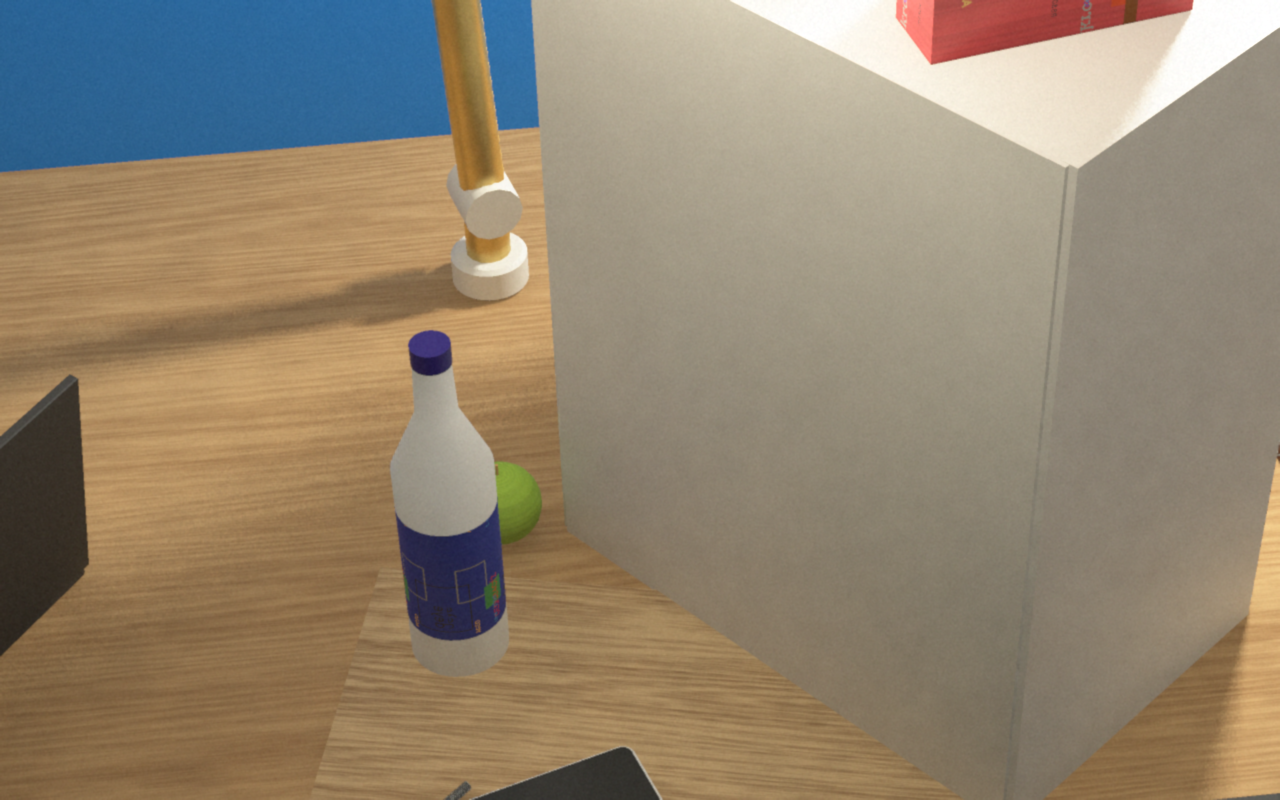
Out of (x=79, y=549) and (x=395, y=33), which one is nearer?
(x=79, y=549)

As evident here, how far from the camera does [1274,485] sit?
2135mm

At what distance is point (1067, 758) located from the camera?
6.199ft

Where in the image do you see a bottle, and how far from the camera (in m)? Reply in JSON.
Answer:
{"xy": [448, 524], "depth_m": 1.889}

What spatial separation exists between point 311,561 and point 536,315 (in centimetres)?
35.3

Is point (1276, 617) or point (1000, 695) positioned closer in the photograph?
point (1000, 695)

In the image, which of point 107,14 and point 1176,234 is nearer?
point 1176,234

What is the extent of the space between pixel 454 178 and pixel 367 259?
0.14m

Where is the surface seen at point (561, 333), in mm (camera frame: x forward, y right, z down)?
(1973, -60, -50)

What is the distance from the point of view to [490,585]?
6.399 ft

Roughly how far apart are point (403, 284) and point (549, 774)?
0.61 meters

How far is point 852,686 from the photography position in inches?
75.71

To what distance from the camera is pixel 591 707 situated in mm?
1967

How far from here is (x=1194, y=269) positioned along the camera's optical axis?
1.66 metres

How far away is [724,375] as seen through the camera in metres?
1.84

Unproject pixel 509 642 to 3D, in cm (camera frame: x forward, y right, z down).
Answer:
(202.1, -10.1, 18.8)

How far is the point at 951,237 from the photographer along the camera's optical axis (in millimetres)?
1592

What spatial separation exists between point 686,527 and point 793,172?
398mm
